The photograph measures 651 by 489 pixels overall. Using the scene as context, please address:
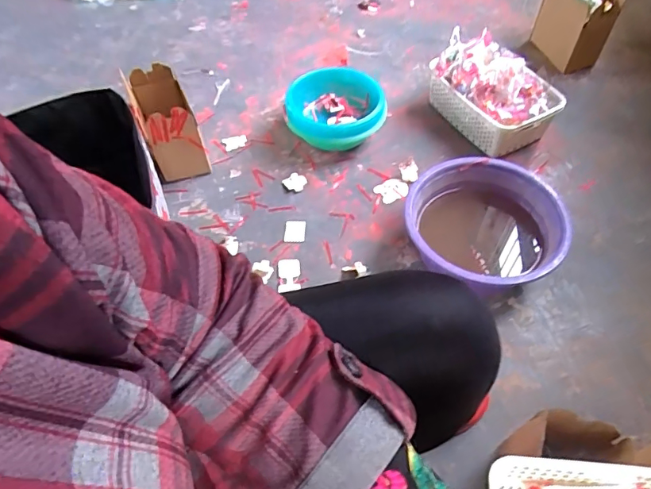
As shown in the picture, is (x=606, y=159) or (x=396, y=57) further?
(x=396, y=57)

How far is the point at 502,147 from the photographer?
1042 mm

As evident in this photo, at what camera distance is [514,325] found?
0.84m

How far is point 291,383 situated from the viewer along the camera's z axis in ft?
0.89

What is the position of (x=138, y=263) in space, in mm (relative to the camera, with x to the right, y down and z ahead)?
(-90, 9, 221)

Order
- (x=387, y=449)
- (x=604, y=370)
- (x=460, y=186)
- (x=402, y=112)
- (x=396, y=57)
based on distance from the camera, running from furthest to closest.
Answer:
(x=396, y=57), (x=402, y=112), (x=460, y=186), (x=604, y=370), (x=387, y=449)

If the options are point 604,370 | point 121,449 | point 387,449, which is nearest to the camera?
point 121,449

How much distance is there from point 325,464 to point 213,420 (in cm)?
7.2

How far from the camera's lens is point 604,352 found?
80.7cm

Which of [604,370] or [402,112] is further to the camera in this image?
[402,112]

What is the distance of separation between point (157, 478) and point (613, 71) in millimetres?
1450

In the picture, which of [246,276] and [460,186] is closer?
[246,276]

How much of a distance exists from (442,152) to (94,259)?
97.6 centimetres

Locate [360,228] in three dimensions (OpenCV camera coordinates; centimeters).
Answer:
(7.3, -3.5, 97.9)

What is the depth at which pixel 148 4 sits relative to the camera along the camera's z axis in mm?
1525

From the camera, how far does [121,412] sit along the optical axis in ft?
0.64

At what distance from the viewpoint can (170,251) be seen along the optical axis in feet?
0.82

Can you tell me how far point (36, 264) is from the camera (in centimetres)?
15.2

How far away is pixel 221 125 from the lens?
3.865ft

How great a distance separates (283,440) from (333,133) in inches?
33.57

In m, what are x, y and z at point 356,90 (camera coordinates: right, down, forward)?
(0.075, -0.377, 1.130)

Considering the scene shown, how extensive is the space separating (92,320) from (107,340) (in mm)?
16

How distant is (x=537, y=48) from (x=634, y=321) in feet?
2.59
